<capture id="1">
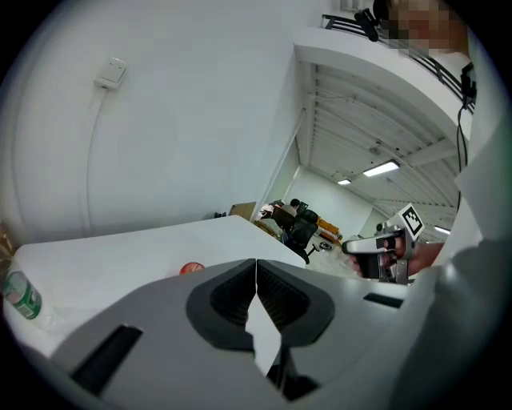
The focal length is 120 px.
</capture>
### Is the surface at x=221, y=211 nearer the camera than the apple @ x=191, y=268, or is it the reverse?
the apple @ x=191, y=268

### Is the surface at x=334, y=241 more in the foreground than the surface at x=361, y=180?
no

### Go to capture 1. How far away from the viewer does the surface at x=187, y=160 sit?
53 centimeters

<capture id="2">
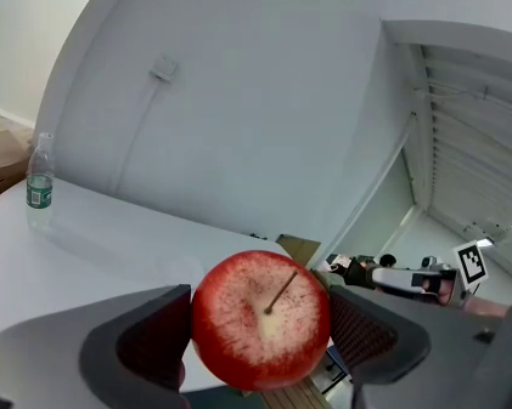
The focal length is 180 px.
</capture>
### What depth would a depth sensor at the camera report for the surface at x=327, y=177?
124 centimeters

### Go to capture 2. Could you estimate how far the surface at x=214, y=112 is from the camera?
68 centimeters

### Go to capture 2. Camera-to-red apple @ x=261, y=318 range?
7 centimeters

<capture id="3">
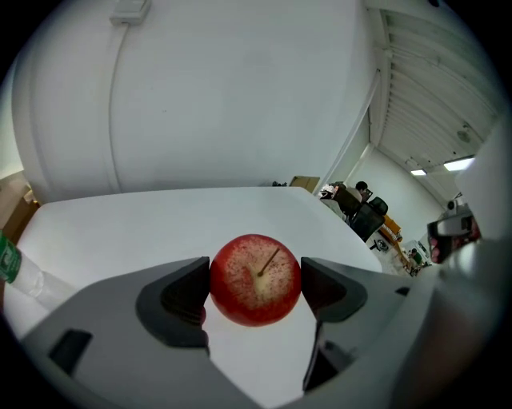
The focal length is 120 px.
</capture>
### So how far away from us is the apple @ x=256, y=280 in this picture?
9 centimeters

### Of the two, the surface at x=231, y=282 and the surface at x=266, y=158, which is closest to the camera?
the surface at x=231, y=282

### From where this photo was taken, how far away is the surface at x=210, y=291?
10 centimeters

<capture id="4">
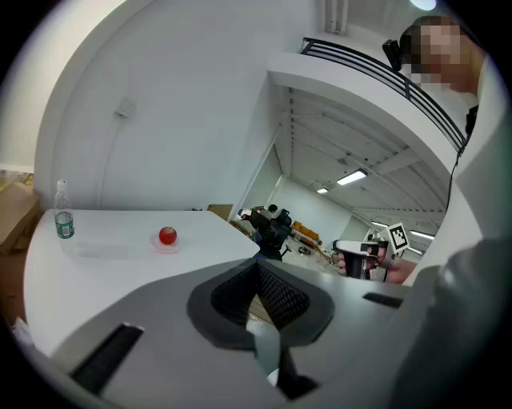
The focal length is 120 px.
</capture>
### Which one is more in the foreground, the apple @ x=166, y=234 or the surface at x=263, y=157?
the apple @ x=166, y=234

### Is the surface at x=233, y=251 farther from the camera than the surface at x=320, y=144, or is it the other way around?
the surface at x=320, y=144

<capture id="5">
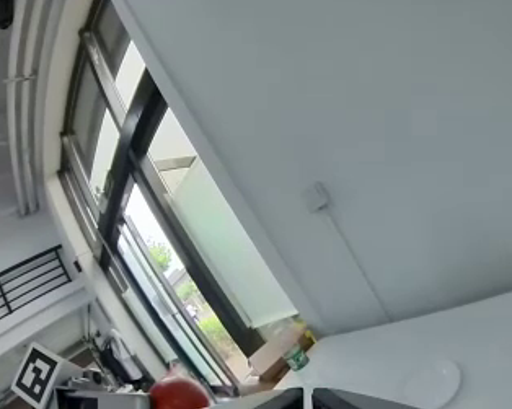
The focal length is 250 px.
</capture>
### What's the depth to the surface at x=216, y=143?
107 centimeters

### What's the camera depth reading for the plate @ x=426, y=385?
32 centimeters

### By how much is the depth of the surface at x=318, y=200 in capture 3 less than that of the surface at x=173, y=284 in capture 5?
157 centimeters

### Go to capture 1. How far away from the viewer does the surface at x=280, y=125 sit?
124 centimeters

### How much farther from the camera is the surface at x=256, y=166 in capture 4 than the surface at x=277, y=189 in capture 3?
148 centimeters

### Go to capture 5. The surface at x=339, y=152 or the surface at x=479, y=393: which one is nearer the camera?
the surface at x=479, y=393

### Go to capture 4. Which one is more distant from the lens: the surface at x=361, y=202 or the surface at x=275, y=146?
the surface at x=361, y=202

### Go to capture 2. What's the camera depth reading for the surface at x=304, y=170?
108 centimeters

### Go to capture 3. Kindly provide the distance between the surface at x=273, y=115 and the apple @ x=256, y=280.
61 centimeters

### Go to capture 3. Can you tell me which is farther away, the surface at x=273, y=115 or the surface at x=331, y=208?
the surface at x=331, y=208

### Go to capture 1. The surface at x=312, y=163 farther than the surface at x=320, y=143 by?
219 centimeters

